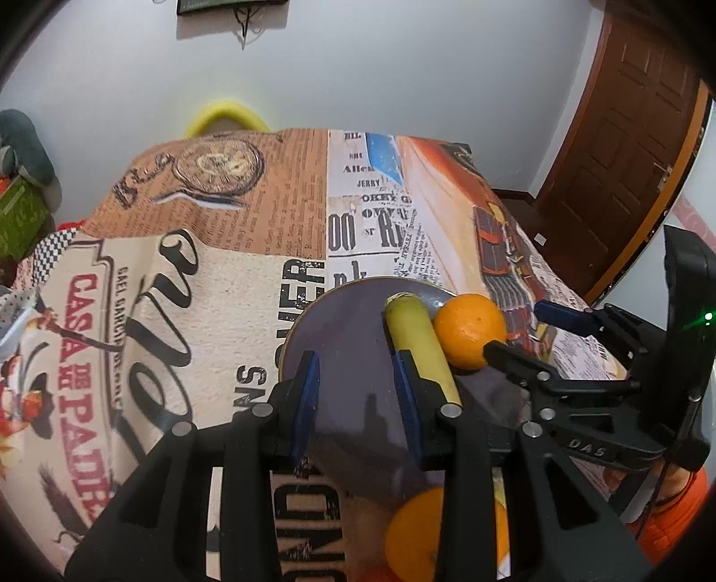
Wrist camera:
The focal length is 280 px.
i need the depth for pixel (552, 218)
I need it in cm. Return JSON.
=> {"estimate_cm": 164.0}
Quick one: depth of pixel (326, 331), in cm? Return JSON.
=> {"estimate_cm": 21.0}
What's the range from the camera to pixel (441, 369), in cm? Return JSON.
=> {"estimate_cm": 17.8}
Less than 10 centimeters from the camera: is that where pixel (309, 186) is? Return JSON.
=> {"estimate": false}
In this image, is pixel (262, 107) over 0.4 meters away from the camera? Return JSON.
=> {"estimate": true}
